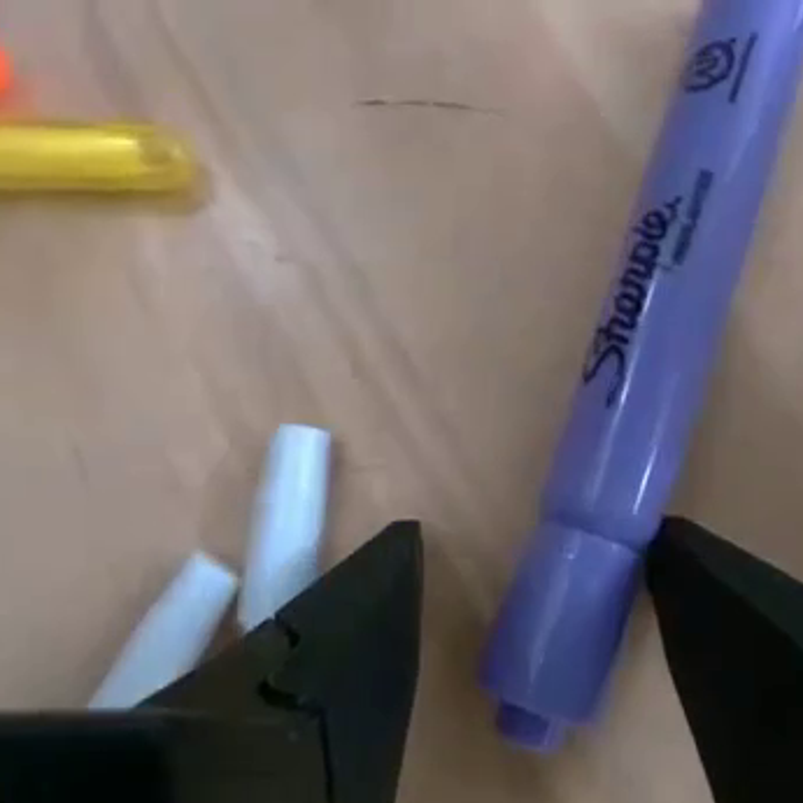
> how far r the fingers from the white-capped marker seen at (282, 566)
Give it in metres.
0.038 m
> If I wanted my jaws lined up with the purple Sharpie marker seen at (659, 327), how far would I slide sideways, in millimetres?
14 mm to the right
